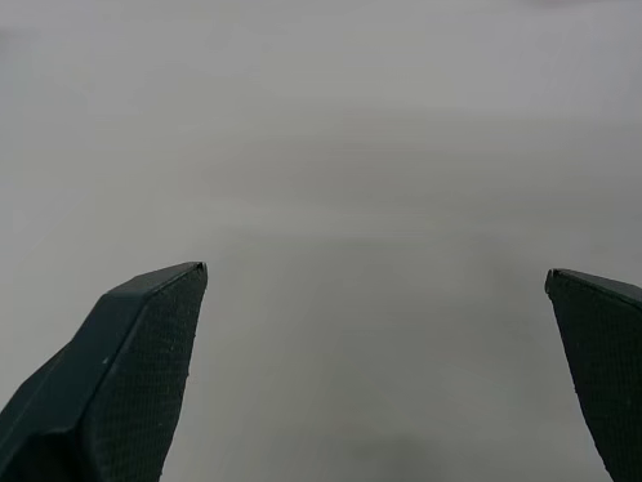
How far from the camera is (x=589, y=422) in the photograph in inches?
3.22

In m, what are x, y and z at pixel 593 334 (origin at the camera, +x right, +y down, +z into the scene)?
(0.043, 0.015, 0.078)

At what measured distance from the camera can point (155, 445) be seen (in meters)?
0.07

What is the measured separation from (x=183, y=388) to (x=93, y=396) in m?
0.03

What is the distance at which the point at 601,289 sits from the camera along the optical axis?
0.08 meters

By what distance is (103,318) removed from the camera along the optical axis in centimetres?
7.1

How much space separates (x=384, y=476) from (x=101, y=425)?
6.6 cm

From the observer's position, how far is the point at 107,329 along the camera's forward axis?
0.07 meters

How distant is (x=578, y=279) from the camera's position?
8.3 cm

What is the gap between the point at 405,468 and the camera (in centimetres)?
10.6

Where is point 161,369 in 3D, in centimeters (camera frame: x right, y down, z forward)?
(-2.4, 1.9, 7.7)

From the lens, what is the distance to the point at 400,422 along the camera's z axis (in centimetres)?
11.3

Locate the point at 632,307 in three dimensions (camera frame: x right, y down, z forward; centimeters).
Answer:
(4.4, 0.9, 6.9)

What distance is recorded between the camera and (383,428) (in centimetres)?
11.2
